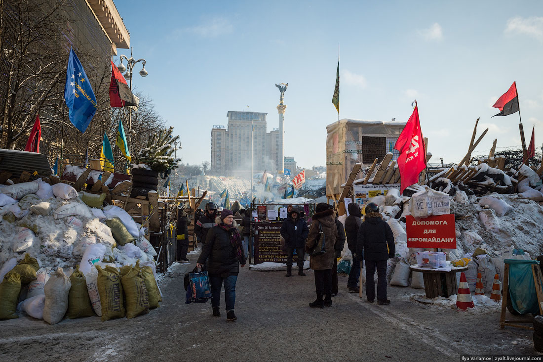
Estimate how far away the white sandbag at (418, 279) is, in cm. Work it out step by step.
Edge pixels: (417, 271), (418, 288)
Physical span ~ 36.9 cm
Apparent span = sqrt((418 - 417)**2 + (288 - 271)**2) = 17 px
Focal length ~ 370 px
Distance = focal length * physical span / apparent span = 370 * 36.9 / 17 = 803.1 cm
